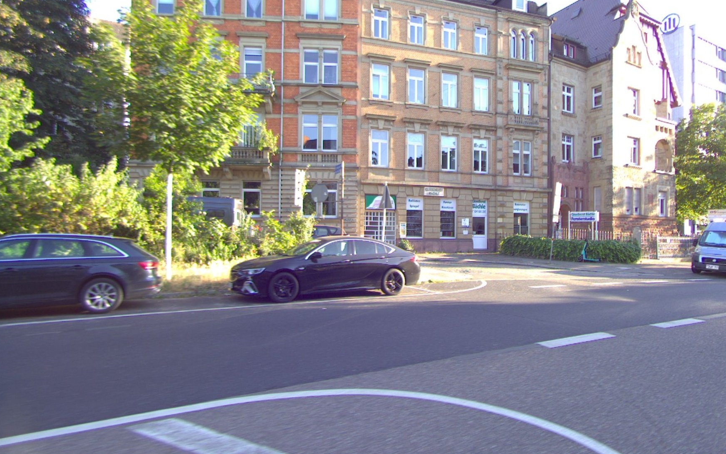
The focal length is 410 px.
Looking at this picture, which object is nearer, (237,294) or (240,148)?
(237,294)

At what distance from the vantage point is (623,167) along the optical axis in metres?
29.1

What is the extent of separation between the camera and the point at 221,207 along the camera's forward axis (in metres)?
20.1

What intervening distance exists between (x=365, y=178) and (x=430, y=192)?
4370mm

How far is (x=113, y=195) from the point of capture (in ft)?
45.6

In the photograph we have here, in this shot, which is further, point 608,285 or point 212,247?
point 212,247

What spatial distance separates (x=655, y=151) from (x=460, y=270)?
29297 mm

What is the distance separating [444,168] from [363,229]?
278 inches

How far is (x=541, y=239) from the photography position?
23.1 metres

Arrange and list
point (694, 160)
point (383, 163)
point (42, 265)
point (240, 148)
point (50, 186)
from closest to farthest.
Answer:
point (42, 265)
point (50, 186)
point (240, 148)
point (383, 163)
point (694, 160)

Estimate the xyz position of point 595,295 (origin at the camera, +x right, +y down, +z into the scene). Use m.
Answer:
(5.83, 1.64, 10.08)

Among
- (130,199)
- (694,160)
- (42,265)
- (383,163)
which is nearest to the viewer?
(42,265)

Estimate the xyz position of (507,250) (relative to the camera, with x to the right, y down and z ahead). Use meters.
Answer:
(8.92, 1.39, 25.02)

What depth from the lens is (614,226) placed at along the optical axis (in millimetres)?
28378

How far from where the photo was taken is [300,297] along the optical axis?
31.6ft

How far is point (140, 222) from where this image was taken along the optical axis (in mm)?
13859

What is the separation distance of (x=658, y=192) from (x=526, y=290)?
93.3 feet

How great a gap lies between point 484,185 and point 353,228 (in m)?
9.24

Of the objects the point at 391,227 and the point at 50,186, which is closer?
the point at 50,186

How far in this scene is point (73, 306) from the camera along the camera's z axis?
8.51 metres

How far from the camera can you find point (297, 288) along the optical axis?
30.1 ft

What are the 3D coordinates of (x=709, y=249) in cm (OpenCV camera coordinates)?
(1570, 98, 1804)

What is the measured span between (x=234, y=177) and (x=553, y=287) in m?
18.5
